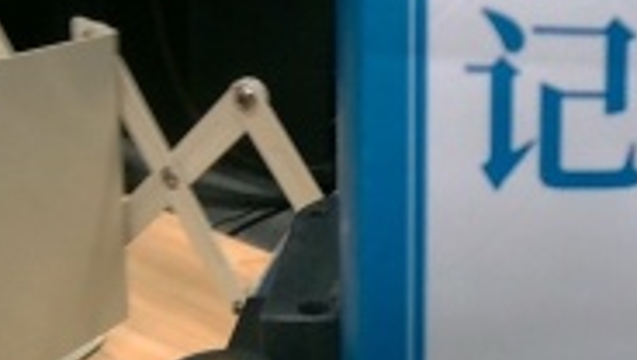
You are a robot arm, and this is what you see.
Of the spot at column 25, row 60 and the spot at column 74, row 344, which one is farther from the camera?
Answer:
The spot at column 74, row 344 sits farther back.
Which is further into the scene, the spot at column 157, row 334 or the spot at column 8, row 337?
Answer:
The spot at column 157, row 334 is more distant.
I'd like the distance from the camera to the spot at column 1, row 347. No need to be exact.
Answer:
The camera is 30 centimeters from the spot at column 1, row 347.
Give me the direct distance from the spot at column 25, row 60 to the spot at column 74, row 344. No need to be exact.
Answer:
Looks like 13 centimeters.
